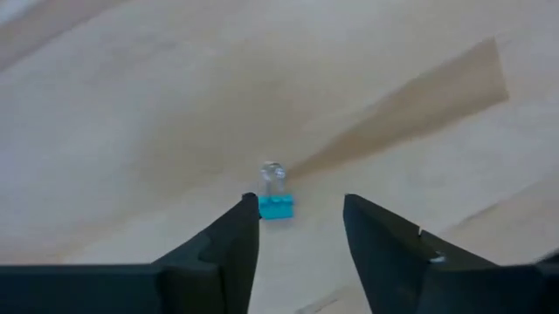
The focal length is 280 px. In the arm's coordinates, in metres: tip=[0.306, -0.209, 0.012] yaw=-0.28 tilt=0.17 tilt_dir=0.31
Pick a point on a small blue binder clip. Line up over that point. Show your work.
Small blue binder clip: at (276, 201)
Going straight down, the gripper lands at: (293, 183)
Offset right in the picture ≈ -0.009 m
Offset up in the picture ≈ -0.007 m
Picture right, in the arm's axes = (cos(yaw), sin(yaw)) = (cos(-0.28), sin(-0.28)) = (0.961, -0.276)
Picture up, in the arm's axes = (-sin(yaw), cos(yaw)) = (0.276, 0.961)
Move = offset right · picture right + offset up · picture up = -0.009 · (0.961, -0.276) + (-0.007) · (0.276, 0.961) = (-0.011, -0.004) m
Goal = tip + move = (0.306, -0.209) + (-0.011, -0.004) = (0.295, -0.213) m
Length of the move = √((-0.011)² + (-0.004)²) = 0.012 m
Lined up to begin with (within 0.02 m)? 0.012 < 0.02, so yes
